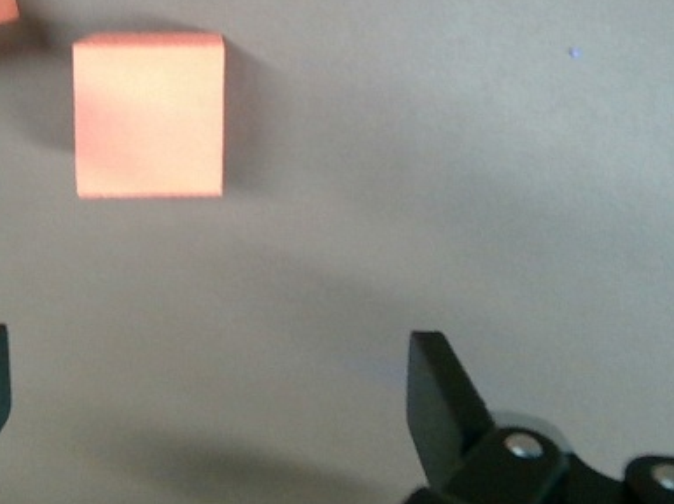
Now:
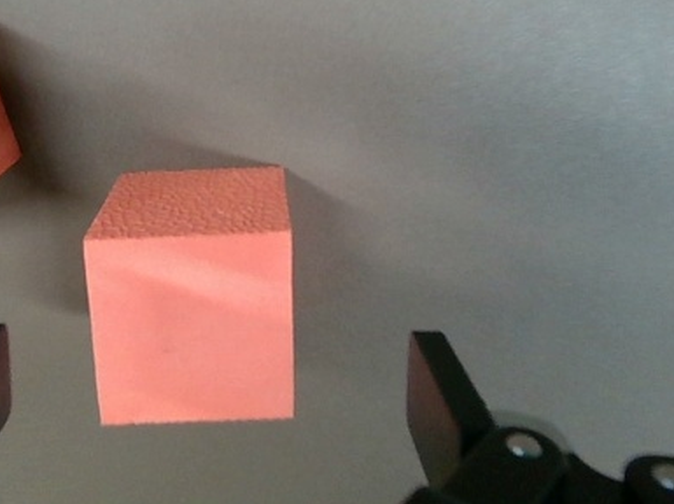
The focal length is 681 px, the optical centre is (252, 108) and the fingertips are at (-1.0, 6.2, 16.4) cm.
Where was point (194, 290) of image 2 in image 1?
[152, 88]
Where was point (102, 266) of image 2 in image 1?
[86, 68]
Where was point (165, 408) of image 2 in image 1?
[126, 182]
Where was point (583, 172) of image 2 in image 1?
[445, 49]
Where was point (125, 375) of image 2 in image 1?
[97, 154]
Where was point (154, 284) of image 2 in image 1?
[123, 82]
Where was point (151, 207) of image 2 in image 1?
[122, 39]
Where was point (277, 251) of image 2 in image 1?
[213, 59]
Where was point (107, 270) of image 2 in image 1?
[90, 71]
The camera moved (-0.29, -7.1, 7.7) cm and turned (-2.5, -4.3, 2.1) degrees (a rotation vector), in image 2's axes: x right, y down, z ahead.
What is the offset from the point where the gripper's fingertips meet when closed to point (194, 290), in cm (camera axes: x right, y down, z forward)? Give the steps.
Match in image 1: (152, 88)
Lens distortion: small
With the camera's turn undone = (152, 88) rotated by (2.5, 4.3, -2.1) degrees = (202, 61)
Shift in y = 61 − 290 = -229 px
Pixels from centre = 61 − 108 = -47 px
Depth = (focal length × move down − pixels from centre × move ahead) / shift = (681 × (-7.1) − (-47) × 7.7) / (-229) = (-4835.1 − (-361.9)) / (-229) = -4473.2 / (-229) = 19.5 cm
Right of the camera = (x − centre x) × depth / focal length = (194 − 252) × 19.5 / 681 = -1.7 cm
Down from the camera = (y − centre y) × depth / focal length = (290 − 108) × 19.5 / 681 = 5.2 cm
Offset = (right, down, depth) − fingertips = (-1.7, 5.2, 19.5) − (-1.0, 6.2, 16.4) = (-0.7, -1.0, 3.1) cm
Between the fingers? no
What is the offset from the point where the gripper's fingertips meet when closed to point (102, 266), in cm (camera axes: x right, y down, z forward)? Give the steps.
Match in image 1: (86, 68)
Lens distortion: small
With the camera's turn undone = (86, 68) rotated by (2.5, 4.3, -2.1) degrees = (137, 44)
Shift in y = 44 − 266 = -222 px
Pixels from centre = 44 − 108 = -64 px
Depth = (focal length × move down − pixels from centre × move ahead) / shift = (681 × (-7.1) − (-64) × 7.7) / (-222) = (-4835.1 − (-492.8)) / (-222) = -4342.3 / (-222) = 19.6 cm
Right of the camera = (x − centre x) × depth / focal length = (102 − 252) × 19.6 / 681 = -4.3 cm
Down from the camera = (y − centre y) × depth / focal length = (266 − 108) × 19.6 / 681 = 4.5 cm
Offset = (right, down, depth) − fingertips = (-4.3, 4.5, 19.6) − (-1.0, 6.2, 16.4) = (-3.3, -1.7, 3.2) cm
Between the fingers? no
